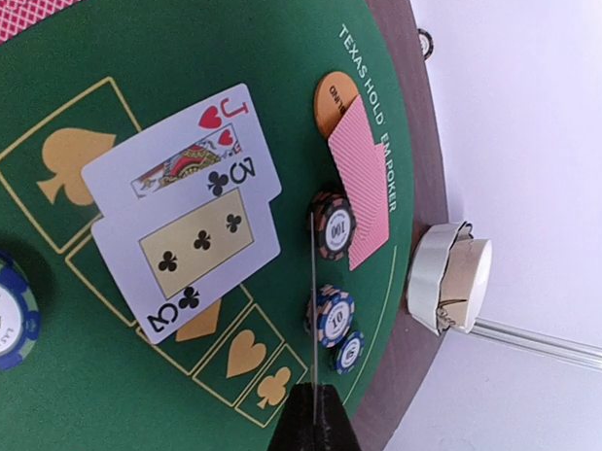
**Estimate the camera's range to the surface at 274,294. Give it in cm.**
19 cm

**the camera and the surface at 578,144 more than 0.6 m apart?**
No

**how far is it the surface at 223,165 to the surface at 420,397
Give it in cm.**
61 cm

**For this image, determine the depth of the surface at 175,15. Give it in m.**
0.11 m

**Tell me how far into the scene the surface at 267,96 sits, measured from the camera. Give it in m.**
0.16 m

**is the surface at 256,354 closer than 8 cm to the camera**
No

